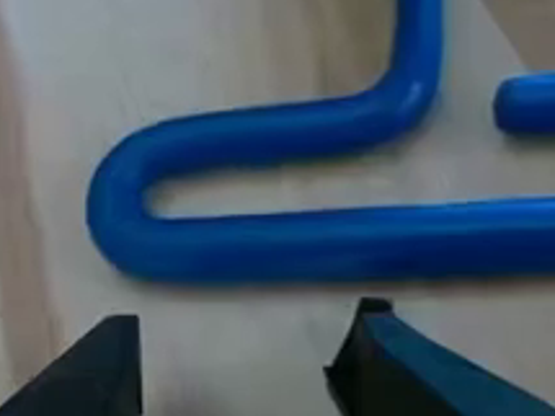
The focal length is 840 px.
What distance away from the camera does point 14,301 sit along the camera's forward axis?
13.0 cm

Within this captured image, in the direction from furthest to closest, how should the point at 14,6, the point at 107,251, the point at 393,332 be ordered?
the point at 14,6
the point at 107,251
the point at 393,332

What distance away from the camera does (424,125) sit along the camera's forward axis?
12.8 cm

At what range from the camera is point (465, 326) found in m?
0.113

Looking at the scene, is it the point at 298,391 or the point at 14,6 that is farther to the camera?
the point at 14,6

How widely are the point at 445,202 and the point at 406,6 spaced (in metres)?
0.034

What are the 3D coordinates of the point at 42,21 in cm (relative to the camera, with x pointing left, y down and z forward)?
(4.5, -3.6, 15.6)

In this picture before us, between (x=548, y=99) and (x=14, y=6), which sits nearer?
(x=548, y=99)

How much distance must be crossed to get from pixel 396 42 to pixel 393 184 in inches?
0.94

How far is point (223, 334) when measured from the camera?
0.393 feet

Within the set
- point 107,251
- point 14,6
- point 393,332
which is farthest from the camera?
point 14,6

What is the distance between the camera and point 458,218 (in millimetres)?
114

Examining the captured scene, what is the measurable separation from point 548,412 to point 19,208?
91 mm

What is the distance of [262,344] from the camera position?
11.8cm

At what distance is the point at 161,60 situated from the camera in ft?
0.475

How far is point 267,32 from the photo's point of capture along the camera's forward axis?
0.466 feet

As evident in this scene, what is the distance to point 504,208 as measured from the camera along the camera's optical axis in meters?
0.113

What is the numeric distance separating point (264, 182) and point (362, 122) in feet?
0.056

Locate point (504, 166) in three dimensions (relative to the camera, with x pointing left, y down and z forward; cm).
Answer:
(-3.1, -0.6, 12.2)

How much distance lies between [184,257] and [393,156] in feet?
0.112

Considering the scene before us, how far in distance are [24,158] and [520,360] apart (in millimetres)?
86

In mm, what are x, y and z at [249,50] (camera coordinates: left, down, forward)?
(5, -26, 141)
